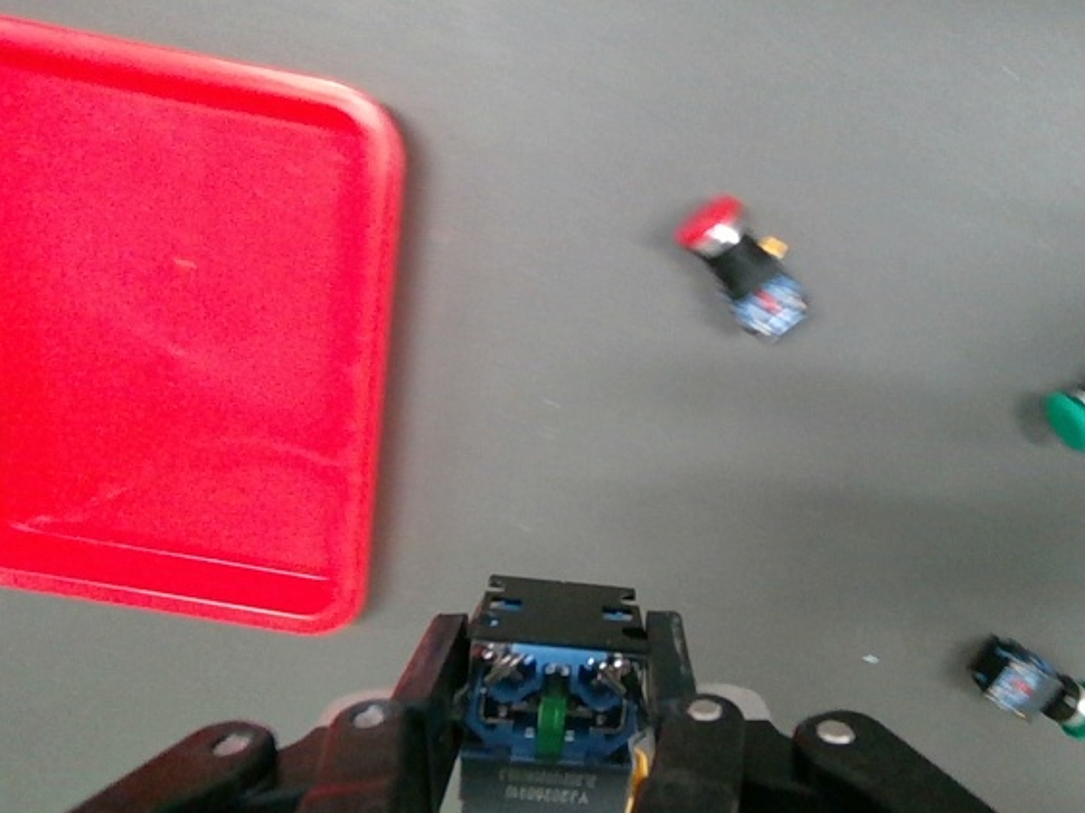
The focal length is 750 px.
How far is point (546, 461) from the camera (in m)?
0.46
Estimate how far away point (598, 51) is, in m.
0.39
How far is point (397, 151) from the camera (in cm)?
39.3
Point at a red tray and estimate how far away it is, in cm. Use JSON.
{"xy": [189, 212], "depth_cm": 41.7}
